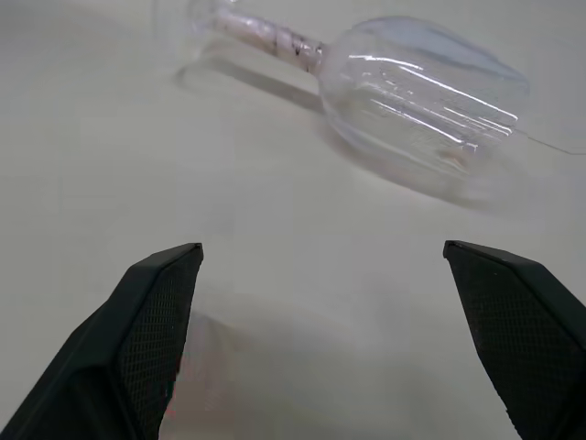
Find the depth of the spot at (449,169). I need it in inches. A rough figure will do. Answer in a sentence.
From the viewpoint of this photo, the spot at (449,169) is 8 inches away.
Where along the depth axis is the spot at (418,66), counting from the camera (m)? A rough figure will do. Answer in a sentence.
From the lens, the spot at (418,66) is about 0.18 metres away.
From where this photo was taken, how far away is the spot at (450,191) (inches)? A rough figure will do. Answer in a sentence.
The range from the camera to the spot at (450,191) is 8 inches.
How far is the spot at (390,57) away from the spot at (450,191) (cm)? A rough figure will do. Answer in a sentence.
The segment joining the spot at (390,57) and the spot at (450,191) has a length of 8 centimetres.
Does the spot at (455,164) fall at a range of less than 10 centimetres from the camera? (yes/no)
no
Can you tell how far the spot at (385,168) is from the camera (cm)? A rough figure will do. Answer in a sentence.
From the lens, the spot at (385,168) is about 21 centimetres away.
